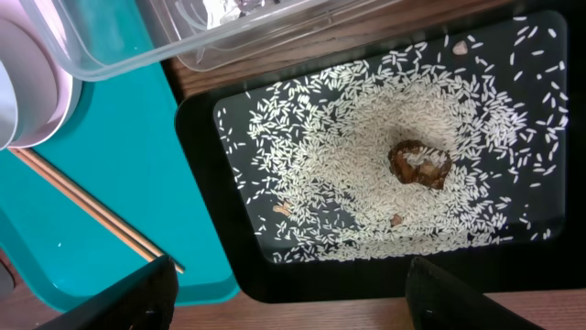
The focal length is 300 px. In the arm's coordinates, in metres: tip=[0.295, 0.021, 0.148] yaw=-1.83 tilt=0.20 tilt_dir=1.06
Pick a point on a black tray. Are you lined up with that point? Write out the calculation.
Black tray: pixel (515, 267)
Where the gripper would land: (328, 137)
Gap right in the picture ≈ 0.149 m
Gap up in the picture ≈ -0.089 m
Picture right, in the arm's axes = (cos(yaw), sin(yaw)) = (cos(-1.83), sin(-1.83)) = (-0.256, -0.967)
Picture up, in the arm's axes = (-sin(yaw), cos(yaw)) = (0.967, -0.256)
Move = gap right × picture right + gap up × picture up = 0.149 × (-0.256, -0.967) + (-0.089) × (0.967, -0.256) = (-0.124, -0.121) m
Target = tip + move = (0.295, 0.021) + (-0.124, -0.121) = (0.171, -0.100) m
Length of the move = √((-0.124)² + (-0.121)²) = 0.173 m
Lined up (within 0.02 m)? 0.173 ≥ 0.02, so no
